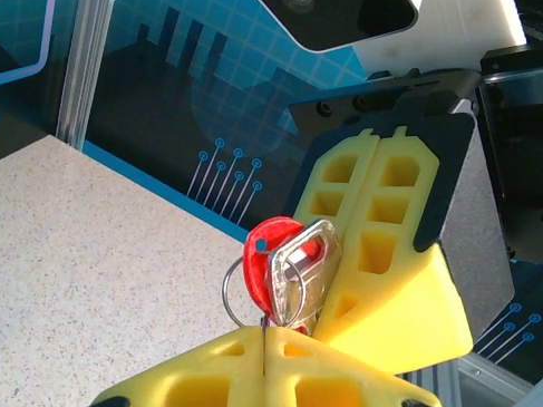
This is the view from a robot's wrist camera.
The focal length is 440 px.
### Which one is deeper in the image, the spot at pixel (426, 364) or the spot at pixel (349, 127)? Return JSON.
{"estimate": "spot at pixel (349, 127)"}

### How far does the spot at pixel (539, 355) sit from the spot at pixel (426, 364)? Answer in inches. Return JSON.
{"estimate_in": 32.2}

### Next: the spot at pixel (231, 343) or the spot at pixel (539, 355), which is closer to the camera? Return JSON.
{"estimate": "spot at pixel (231, 343)"}

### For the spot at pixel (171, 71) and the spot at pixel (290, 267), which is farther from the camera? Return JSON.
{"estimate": "spot at pixel (171, 71)"}

